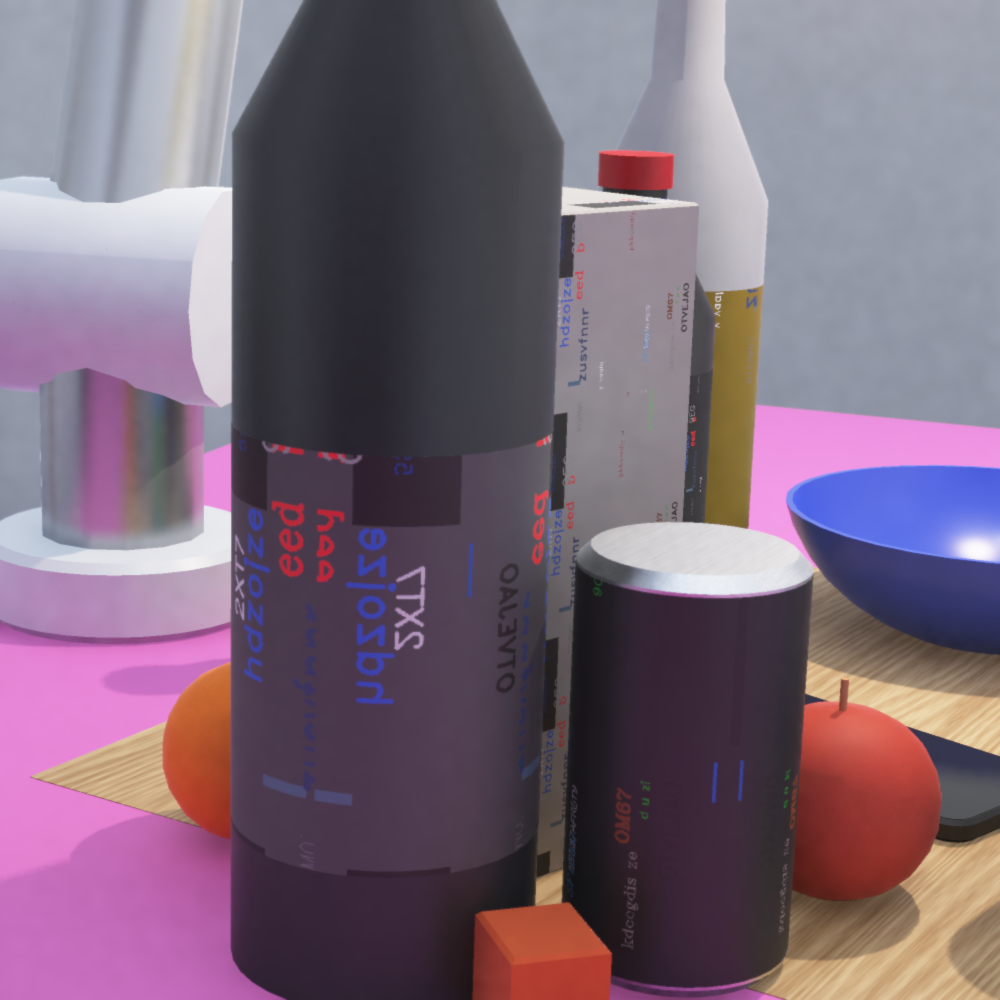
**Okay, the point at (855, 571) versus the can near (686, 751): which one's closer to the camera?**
can near (686, 751)

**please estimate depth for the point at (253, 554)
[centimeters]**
56.2

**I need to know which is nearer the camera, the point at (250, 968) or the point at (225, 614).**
point at (250, 968)

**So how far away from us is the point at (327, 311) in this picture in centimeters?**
53.2

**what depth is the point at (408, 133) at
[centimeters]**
52.1

